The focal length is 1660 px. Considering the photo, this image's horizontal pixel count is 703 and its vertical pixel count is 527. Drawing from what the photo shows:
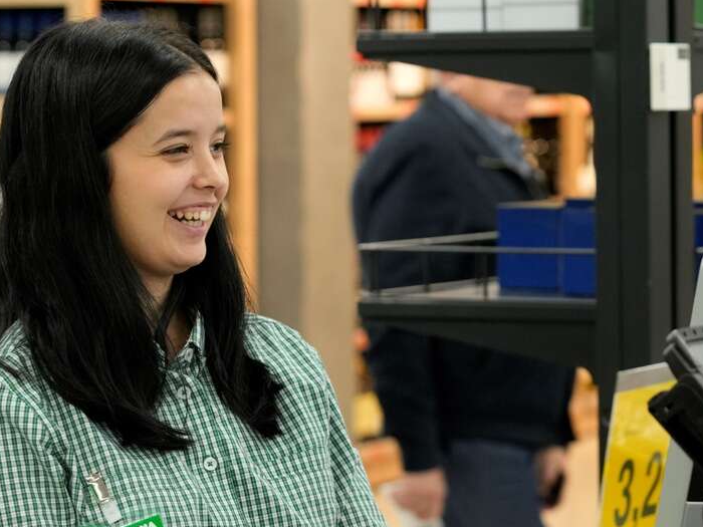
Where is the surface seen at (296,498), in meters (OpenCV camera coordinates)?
(-0.06, 0.25, 1.74)

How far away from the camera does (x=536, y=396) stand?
3670mm

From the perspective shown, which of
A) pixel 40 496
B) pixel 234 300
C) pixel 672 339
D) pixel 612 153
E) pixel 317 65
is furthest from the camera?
pixel 317 65

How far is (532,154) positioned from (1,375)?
709cm

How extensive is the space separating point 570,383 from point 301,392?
2.13 m

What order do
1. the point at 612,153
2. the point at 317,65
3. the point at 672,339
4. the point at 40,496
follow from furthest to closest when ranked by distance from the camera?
the point at 317,65
the point at 612,153
the point at 40,496
the point at 672,339

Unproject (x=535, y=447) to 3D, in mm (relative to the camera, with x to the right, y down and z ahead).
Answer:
(411, 410, 3717)

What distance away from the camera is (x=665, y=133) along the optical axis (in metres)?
2.39

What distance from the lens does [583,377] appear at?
28.3 feet

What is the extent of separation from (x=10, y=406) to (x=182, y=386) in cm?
22

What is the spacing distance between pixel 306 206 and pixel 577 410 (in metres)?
2.82

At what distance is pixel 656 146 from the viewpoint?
2.36 m

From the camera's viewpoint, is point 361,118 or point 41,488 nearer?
point 41,488

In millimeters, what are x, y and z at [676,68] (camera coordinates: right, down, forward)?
(453, -272, 2345)

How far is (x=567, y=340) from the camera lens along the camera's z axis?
8.15 ft

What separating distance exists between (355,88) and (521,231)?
4758 millimetres

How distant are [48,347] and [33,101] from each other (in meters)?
0.25

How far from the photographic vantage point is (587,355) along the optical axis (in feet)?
8.08

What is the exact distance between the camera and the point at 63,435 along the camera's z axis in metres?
1.59

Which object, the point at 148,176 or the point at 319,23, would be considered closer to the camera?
the point at 148,176

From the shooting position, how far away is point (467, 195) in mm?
3762

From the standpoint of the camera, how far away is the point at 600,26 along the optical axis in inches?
92.9

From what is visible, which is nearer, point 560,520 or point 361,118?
point 560,520
